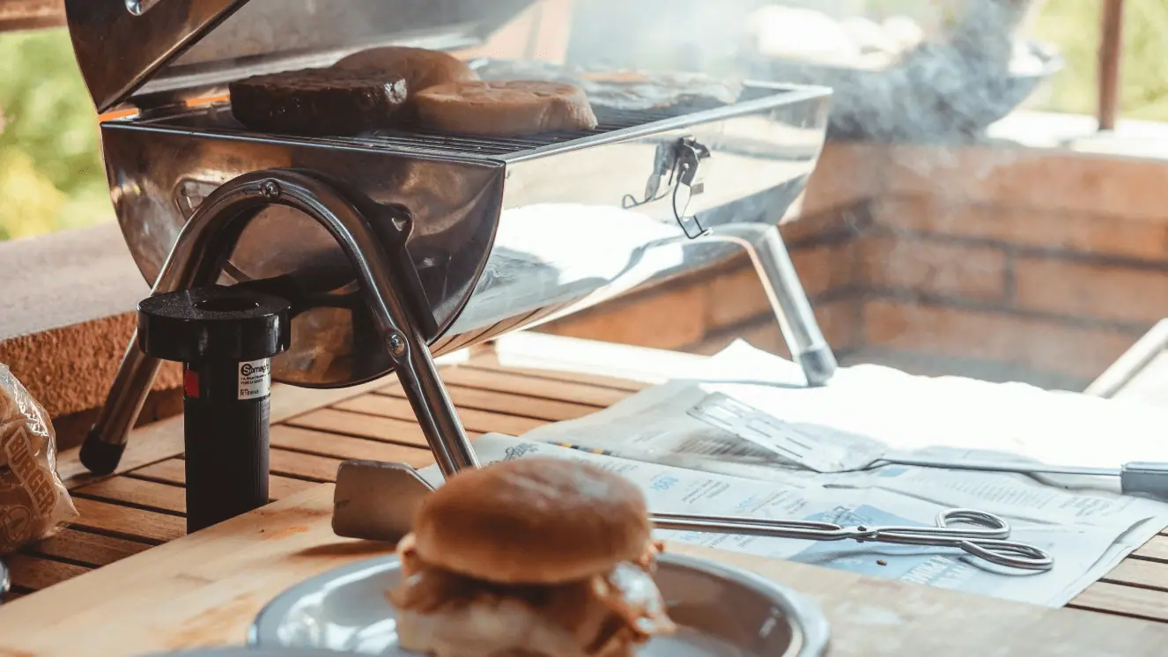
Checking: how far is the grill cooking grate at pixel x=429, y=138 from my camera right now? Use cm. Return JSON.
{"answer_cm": 123.4}
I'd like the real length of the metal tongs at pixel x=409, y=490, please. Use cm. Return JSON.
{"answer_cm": 35.8}
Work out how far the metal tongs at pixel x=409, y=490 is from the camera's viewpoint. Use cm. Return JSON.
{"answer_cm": 109.0}
